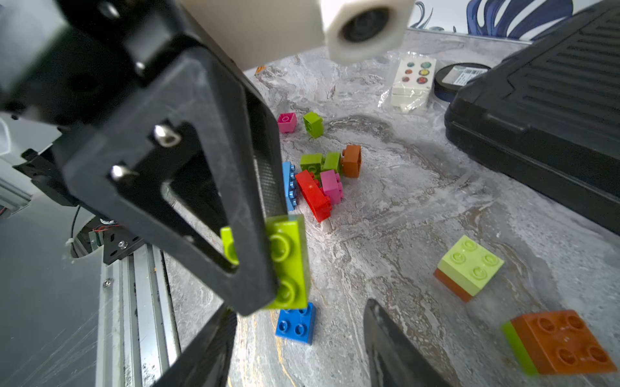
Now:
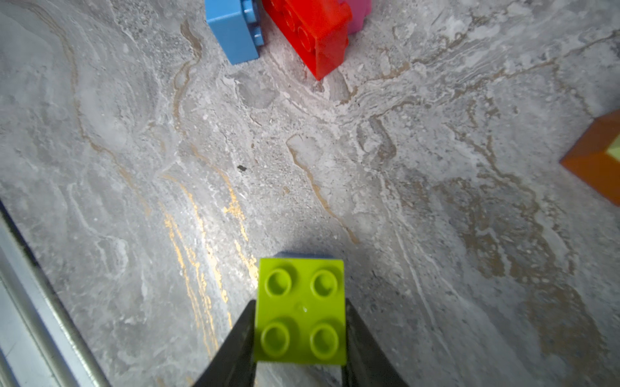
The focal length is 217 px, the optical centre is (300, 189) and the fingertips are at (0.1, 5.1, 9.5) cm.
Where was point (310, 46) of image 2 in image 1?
[314, 209]
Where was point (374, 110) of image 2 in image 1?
[342, 238]
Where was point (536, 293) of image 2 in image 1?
[421, 347]
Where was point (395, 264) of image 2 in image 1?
[345, 319]
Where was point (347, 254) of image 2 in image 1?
[320, 310]
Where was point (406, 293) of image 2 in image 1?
[349, 337]
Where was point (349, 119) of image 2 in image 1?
[330, 241]
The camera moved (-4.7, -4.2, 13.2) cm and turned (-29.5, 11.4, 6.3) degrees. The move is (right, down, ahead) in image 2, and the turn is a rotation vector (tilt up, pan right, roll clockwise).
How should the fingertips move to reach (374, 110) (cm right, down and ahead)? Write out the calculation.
Match in image 1: (342, 238)
Lens distortion: small
With the camera's turn undone = (342, 238) rotated by (29.5, -11.4, -6.3) degrees = (297, 121)
Shift in x = 297 - 374 = -77 px
Pixels from centre = 297 - 300 = -3 px
Depth = (focal length × move right - pixels from centre × move ahead) / shift = (217 × (-4.7) - (-3) × 13.2) / (-77) = (-1019.9 - (-39.6)) / (-77) = -980.3 / (-77) = 12.7 cm
Right of the camera ≈ 4.3 cm
Down from the camera ≈ -4.3 cm
From the fingertips = (right, down, depth) - fingertips = (4.3, -4.3, 12.7) - (0.1, 5.1, 9.5) = (4.2, -9.4, 3.2) cm
Would closing now pinch that exact spot? no
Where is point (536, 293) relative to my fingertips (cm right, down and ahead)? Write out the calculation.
Match in image 1: (421, 347)
Lens distortion: small
With the camera's turn undone = (421, 347) rotated by (29.5, -11.4, -6.3) degrees = (361, 200)
Shift in x = 361 - 536 = -175 px
Pixels from centre = 361 - 300 = 61 px
Depth = (focal length × move right - pixels from centre × move ahead) / shift = (217 × (-4.7) - 61 × 13.2) / (-175) = (-1019.9 - 805.2) / (-175) = -1825.1 / (-175) = 10.4 cm
Right of the camera ≈ 11.3 cm
Down from the camera ≈ 4.7 cm
From the fingertips = (right, down, depth) - fingertips = (11.3, 4.7, 10.4) - (0.1, 5.1, 9.5) = (11.2, -0.4, 0.9) cm
Would closing now pinch that exact spot? no
